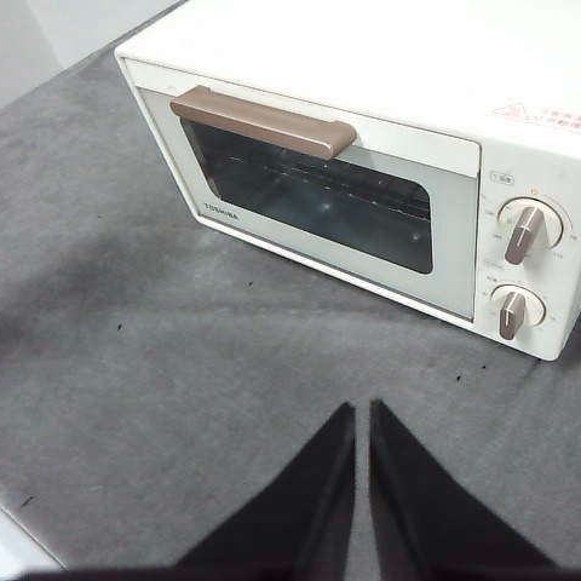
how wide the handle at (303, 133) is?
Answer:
0.023 metres.
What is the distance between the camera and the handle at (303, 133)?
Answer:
0.341 metres.
